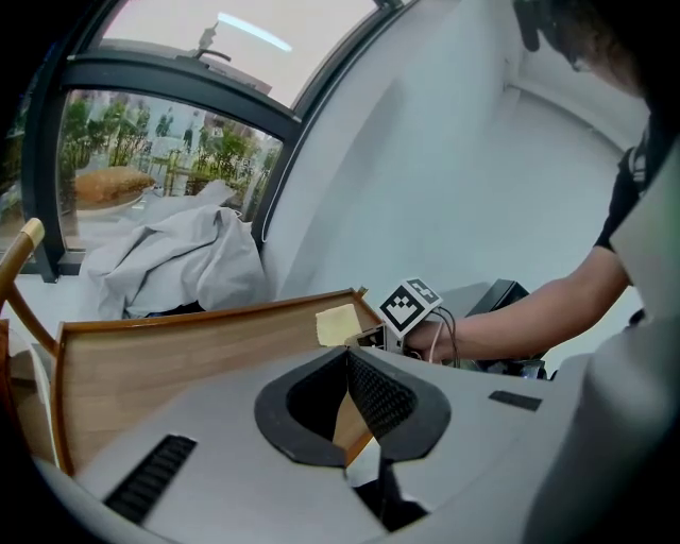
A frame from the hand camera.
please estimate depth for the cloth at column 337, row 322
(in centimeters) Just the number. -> 33.0
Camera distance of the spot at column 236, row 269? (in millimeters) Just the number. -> 381
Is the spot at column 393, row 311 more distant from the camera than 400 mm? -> no
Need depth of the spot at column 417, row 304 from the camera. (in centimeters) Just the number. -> 21.4
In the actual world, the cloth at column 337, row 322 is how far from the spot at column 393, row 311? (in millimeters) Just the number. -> 141
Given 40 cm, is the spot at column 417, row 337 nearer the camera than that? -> yes
